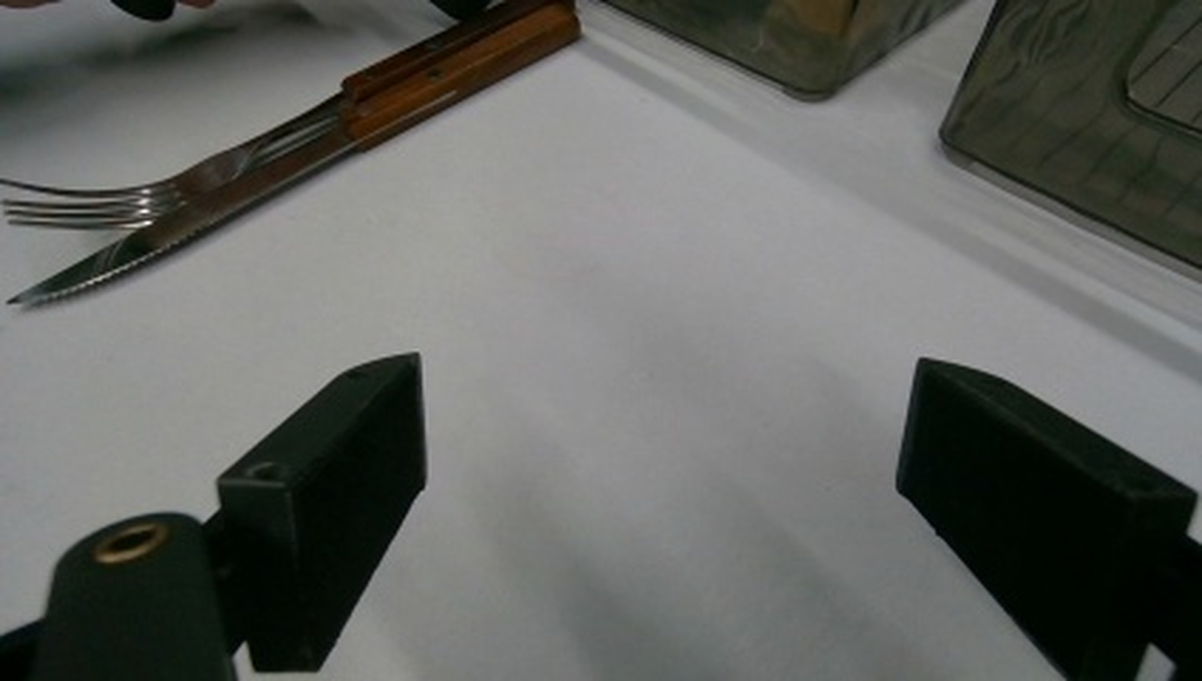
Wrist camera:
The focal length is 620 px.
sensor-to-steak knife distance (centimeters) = 21
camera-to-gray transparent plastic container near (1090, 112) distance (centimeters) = 15
